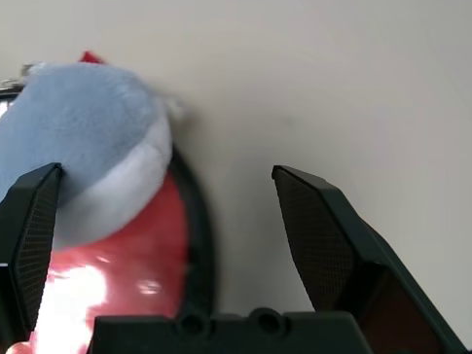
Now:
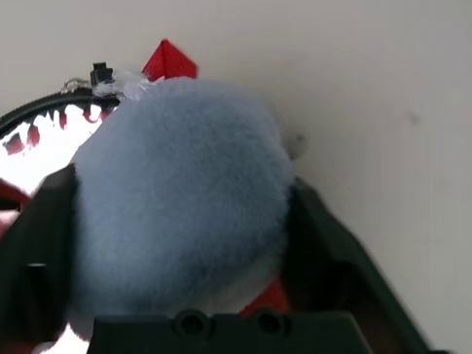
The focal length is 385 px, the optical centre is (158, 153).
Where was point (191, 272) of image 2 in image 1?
[74, 192]
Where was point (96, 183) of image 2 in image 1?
[13, 133]
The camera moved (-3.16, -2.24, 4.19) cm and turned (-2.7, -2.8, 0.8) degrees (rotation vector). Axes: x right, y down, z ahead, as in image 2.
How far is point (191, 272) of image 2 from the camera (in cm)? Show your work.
Match in image 1: (74, 192)
Lens distortion: small
Without the rotation = (74, 192) rotated by (2.7, 2.8, -0.8) degrees = (94, 174)
Shift in y = 174 - 272 = -98 px
Pixels from centre = 174 - 153 = 21 px
Depth = (focal length · move down - pixels from centre · move ahead) / shift = (385 · (-2.24) - 21 · 4.19) / (-98) = (-862.4 - 87.99) / (-98) = -950.39 / (-98) = 9.7 cm
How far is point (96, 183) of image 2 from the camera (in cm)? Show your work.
Match in image 1: (13, 133)
Lens distortion: small
Without the rotation = (13, 133) rotated by (2.7, 2.8, -0.8) degrees = (33, 117)
Shift in y = 117 - 183 = -66 px
Pixels from centre = 117 - 153 = -36 px
Depth = (focal length · move down - pixels from centre · move ahead) / shift = (385 · (-2.24) - (-36) · 4.19) / (-66) = (-862.4 - (-150.84)) / (-66) = -711.56 / (-66) = 10.8 cm
